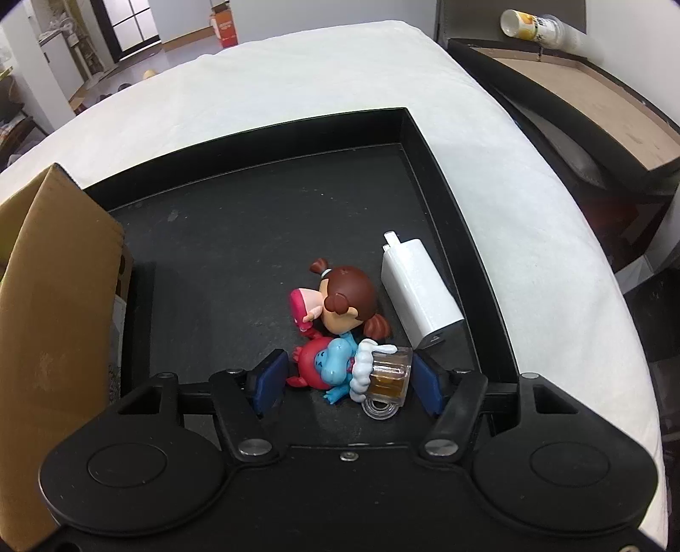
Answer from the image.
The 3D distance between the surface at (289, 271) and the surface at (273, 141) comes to 100 mm.
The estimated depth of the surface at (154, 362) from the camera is 154 mm.
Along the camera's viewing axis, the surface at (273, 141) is 204 mm out.
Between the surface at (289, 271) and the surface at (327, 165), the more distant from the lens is the surface at (327, 165).
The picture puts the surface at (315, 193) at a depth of 201 mm.
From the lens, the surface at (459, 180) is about 204 mm away.
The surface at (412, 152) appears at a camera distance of 203 mm.
